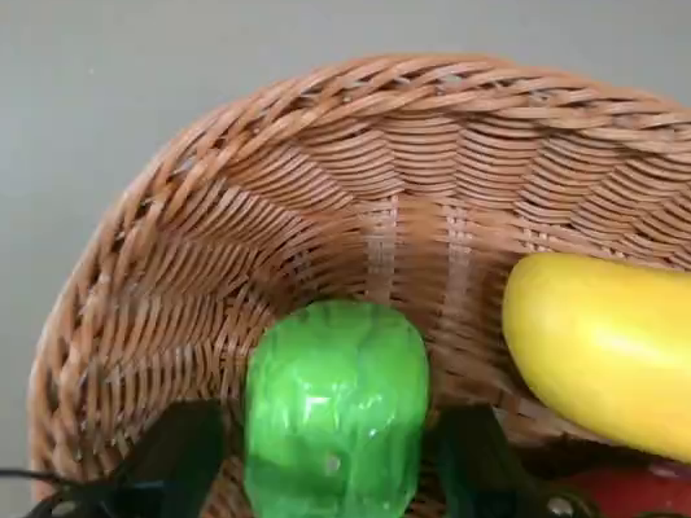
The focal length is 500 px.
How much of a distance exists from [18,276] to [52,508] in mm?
164

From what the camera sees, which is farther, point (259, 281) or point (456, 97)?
point (259, 281)

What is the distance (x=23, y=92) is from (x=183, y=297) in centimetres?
11.9

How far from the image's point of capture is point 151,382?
0.624 ft

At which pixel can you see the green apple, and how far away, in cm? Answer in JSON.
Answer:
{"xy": [336, 421], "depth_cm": 13.1}

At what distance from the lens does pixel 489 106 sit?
14.1 centimetres

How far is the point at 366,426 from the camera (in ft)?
0.433

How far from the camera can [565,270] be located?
160 mm

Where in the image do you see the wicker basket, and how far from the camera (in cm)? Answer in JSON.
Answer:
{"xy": [376, 174], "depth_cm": 18.2}

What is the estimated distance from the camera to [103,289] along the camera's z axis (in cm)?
15.3

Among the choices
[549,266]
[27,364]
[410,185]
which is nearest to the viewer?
[549,266]

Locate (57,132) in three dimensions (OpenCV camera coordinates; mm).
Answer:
(-123, -54, 219)

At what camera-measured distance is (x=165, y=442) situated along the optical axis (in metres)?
0.115

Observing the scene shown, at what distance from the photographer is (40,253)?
22.2 cm

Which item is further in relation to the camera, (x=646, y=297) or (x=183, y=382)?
(x=183, y=382)

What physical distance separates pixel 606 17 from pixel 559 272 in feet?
0.391

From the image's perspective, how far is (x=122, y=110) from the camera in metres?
0.216

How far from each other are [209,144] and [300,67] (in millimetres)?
83

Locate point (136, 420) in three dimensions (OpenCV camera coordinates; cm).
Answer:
(-7.6, 5.9, 18.5)
